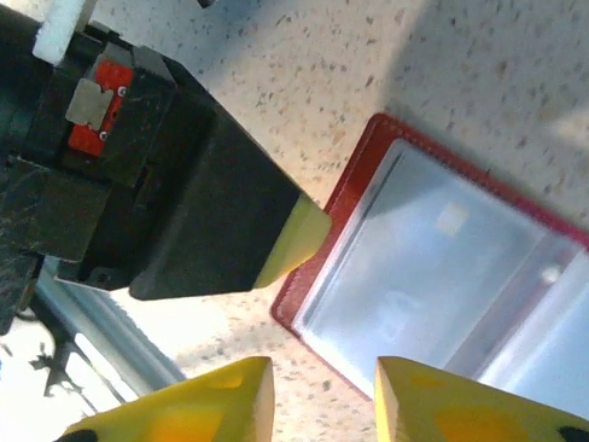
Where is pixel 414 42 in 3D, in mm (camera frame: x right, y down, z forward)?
(43, -63, 163)

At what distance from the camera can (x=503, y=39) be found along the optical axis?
14.7 centimetres

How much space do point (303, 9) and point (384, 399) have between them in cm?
15.5

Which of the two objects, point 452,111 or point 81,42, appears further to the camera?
point 452,111

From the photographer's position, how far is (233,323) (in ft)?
0.783

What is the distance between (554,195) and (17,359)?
1.262 ft

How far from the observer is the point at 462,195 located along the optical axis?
15.5 centimetres

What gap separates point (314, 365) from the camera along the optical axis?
0.215 meters

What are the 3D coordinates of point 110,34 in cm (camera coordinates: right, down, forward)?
(-5.0, -5.1, 12.8)

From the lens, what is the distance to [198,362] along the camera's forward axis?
0.259 m

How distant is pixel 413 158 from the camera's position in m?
0.165

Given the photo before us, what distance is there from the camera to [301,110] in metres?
0.194

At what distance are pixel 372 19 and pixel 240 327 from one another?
15.3cm

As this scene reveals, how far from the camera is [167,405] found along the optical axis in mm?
73

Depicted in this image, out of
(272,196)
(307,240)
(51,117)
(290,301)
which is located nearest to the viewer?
(51,117)

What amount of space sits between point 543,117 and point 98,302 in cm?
26.8

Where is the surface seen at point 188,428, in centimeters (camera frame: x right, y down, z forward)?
(-1.6, 3.1, 7.3)

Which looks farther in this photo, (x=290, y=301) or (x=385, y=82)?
(x=290, y=301)

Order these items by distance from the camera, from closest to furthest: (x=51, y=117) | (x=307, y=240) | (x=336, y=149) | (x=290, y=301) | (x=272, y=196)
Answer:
1. (x=51, y=117)
2. (x=272, y=196)
3. (x=307, y=240)
4. (x=336, y=149)
5. (x=290, y=301)

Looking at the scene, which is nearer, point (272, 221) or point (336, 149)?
point (272, 221)

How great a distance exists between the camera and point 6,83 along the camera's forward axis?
10.8 cm

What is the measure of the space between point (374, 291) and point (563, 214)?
0.071 m

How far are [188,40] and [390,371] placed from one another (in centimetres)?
19.0
